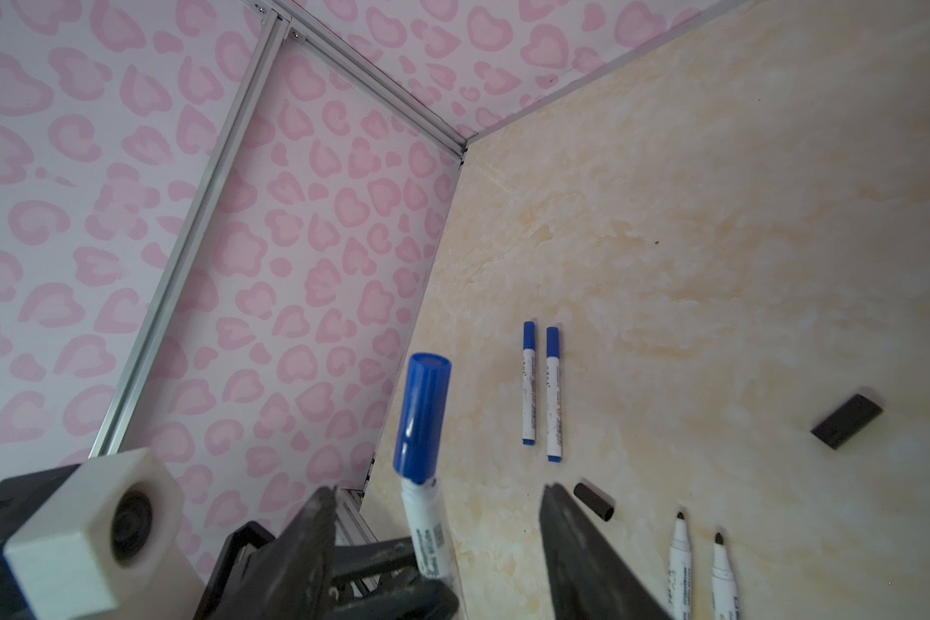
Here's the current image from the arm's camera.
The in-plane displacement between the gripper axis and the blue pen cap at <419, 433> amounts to 0.1 inches left and 0.3 inches up.
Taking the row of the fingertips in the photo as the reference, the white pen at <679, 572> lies below it.
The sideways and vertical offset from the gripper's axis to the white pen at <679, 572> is 7.1 inches right and 7.7 inches down.
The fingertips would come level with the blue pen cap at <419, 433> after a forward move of 0.6 inches.
